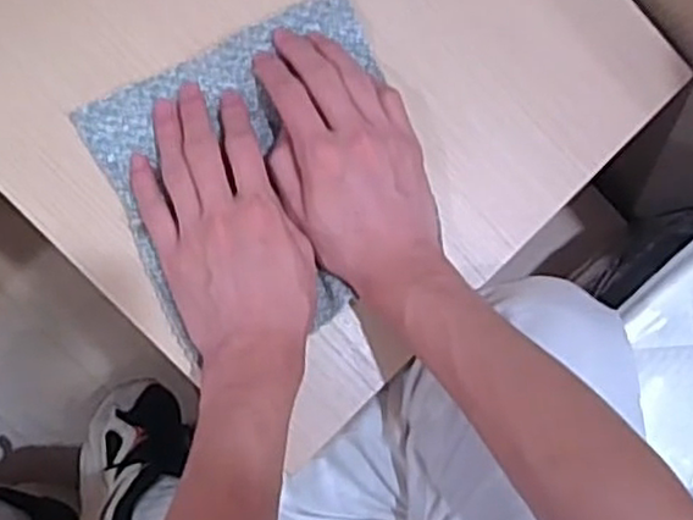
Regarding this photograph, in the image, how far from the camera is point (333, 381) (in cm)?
53.7

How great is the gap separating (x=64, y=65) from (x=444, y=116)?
247mm

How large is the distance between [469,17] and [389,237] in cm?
18.0

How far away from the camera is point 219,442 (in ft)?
1.41

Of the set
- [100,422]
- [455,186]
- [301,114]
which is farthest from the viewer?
[100,422]

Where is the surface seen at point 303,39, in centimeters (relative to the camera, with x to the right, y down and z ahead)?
(-2.7, -14.0, 53.8)

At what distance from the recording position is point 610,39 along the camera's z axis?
58.1 cm

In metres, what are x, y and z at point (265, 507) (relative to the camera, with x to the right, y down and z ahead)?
(-0.041, 0.128, 0.414)

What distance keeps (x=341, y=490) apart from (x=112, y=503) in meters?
0.27

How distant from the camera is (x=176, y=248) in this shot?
0.50 m

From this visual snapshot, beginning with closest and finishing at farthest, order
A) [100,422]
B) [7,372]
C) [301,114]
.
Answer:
1. [301,114]
2. [100,422]
3. [7,372]

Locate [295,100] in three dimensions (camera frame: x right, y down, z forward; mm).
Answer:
(-30, -96, 507)

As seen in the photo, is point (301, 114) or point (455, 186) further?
point (455, 186)

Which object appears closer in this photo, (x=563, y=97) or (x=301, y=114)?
(x=301, y=114)

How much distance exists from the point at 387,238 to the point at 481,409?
0.433 ft

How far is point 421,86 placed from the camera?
559 millimetres

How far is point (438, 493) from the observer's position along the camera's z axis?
504 mm

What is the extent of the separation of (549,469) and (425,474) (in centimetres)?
15.8

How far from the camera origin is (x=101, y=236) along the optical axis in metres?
0.53

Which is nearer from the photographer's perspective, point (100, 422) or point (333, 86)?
point (333, 86)

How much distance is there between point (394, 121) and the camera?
0.51 meters

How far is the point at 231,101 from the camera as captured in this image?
0.53 meters

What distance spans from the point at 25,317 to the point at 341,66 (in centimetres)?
63.1
